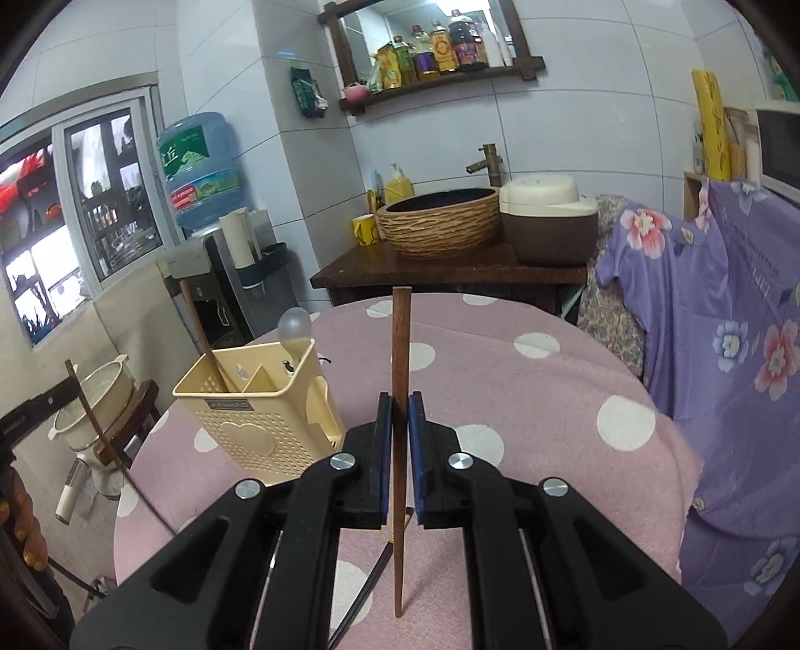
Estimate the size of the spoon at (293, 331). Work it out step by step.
Physical span ~ 4.0 cm
Edges: (285, 349), (305, 309)
Apparent span = sqrt((305 - 285)**2 + (349 - 309)**2) = 45 px
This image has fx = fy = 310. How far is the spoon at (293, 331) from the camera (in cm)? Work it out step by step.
Depth = focal length * physical span / apparent span = 310 * 4.0 / 45 = 27.6 cm
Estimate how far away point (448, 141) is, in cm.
96.4
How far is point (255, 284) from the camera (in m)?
0.848
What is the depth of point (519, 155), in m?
0.894
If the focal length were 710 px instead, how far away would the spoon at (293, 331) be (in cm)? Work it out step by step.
Depth = focal length * physical span / apparent span = 710 * 4.0 / 45 = 63.1 cm
